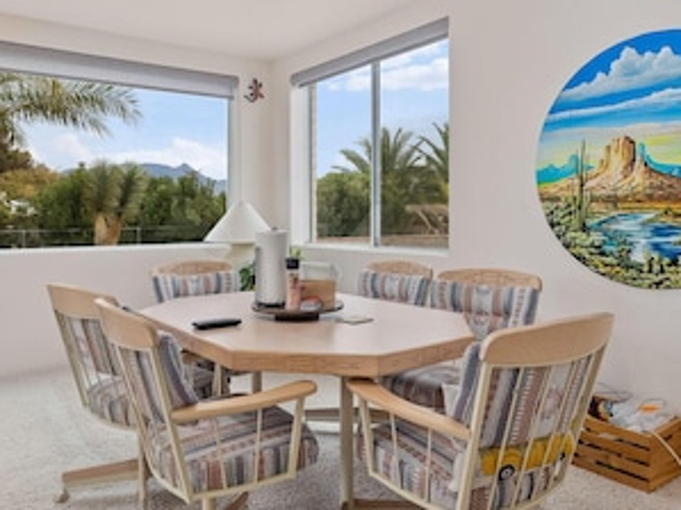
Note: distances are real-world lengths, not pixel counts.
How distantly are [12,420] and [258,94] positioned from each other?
129 inches

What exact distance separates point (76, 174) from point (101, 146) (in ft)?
1.00

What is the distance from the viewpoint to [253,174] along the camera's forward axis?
5.27 metres

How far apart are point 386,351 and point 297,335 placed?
374mm

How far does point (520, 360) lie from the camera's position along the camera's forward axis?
144 centimetres

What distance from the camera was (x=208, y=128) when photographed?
203 inches

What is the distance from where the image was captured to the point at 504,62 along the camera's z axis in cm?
333

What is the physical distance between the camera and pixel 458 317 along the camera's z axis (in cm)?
237

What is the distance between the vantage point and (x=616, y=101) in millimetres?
2821

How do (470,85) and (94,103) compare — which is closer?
(470,85)

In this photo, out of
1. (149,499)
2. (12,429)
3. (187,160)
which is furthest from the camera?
(187,160)

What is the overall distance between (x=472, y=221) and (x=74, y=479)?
2.48 m

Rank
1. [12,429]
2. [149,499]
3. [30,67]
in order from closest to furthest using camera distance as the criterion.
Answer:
[149,499]
[12,429]
[30,67]

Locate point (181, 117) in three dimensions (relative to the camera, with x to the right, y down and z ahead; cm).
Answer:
(-140, -121, 500)

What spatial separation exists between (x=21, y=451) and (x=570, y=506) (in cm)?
247

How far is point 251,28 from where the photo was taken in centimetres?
434

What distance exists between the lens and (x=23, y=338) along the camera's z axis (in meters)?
4.15

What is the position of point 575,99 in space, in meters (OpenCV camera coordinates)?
(1.15, -0.78, 2.98)

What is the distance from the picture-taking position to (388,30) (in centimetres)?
411

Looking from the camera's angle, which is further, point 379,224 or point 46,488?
point 379,224

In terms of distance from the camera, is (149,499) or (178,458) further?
(149,499)

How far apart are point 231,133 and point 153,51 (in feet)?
3.18

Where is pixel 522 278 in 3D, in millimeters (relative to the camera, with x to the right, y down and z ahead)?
(812, 100, 2730)
